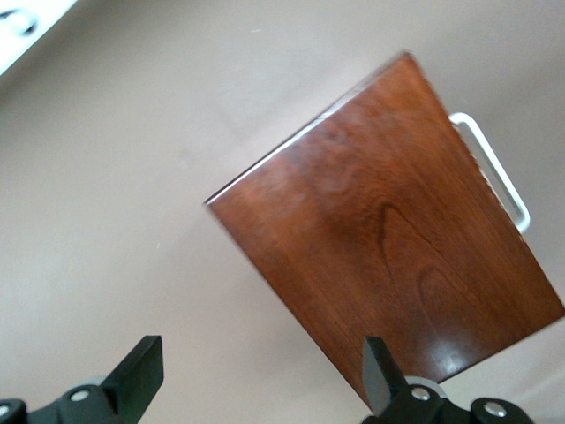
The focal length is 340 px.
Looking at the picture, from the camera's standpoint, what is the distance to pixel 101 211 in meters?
0.600

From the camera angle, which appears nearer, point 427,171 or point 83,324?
point 427,171

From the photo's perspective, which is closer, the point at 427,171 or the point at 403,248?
the point at 427,171

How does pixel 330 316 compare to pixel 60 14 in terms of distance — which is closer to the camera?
pixel 330 316

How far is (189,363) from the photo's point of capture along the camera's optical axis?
0.669 meters

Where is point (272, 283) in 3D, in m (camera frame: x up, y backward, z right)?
(-0.076, -0.389, -0.015)

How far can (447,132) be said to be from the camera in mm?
337

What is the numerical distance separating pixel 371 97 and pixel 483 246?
199 mm

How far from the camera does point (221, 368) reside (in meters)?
0.668

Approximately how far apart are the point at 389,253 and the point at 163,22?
0.471 meters

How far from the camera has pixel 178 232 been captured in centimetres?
60.2

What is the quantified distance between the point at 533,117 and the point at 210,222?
541mm

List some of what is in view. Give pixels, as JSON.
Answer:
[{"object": "handle", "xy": [500, 170]}]

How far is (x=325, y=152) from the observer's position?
0.349 meters

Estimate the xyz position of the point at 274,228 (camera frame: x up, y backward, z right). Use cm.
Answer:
(-1.4, -37.3, -1.2)

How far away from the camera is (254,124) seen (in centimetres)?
54.8

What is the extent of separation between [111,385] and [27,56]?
2.075ft

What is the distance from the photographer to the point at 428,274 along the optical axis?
0.376 meters
